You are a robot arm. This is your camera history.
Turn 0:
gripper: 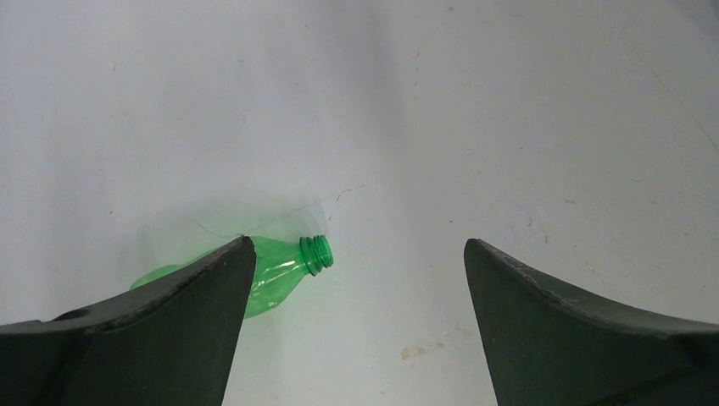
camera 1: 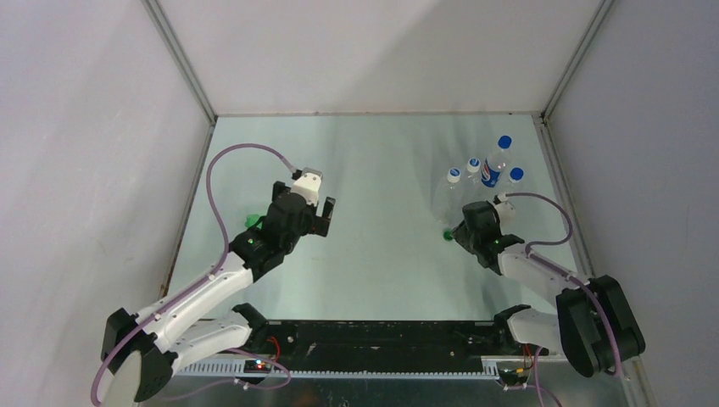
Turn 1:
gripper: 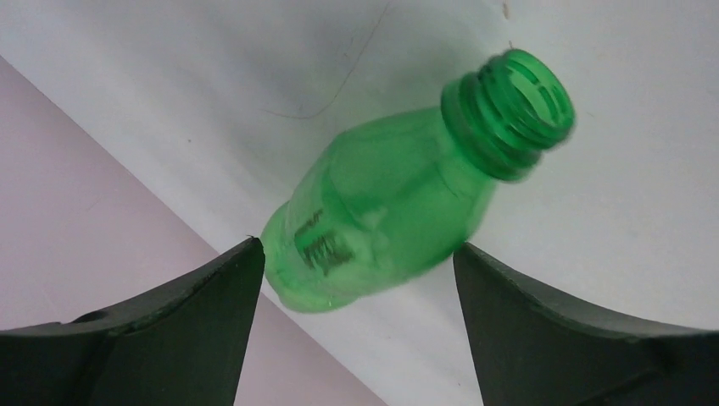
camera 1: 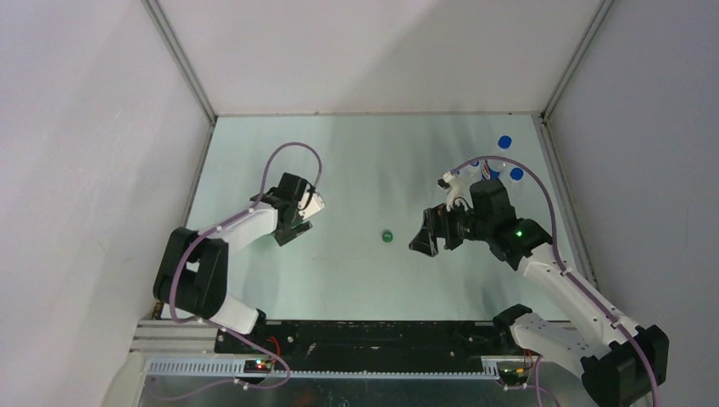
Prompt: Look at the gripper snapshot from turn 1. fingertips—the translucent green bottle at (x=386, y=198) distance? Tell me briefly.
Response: Something like 4.6 cm.

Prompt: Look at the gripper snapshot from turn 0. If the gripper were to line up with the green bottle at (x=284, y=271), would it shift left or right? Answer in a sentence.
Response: For the green bottle at (x=284, y=271), it's left.

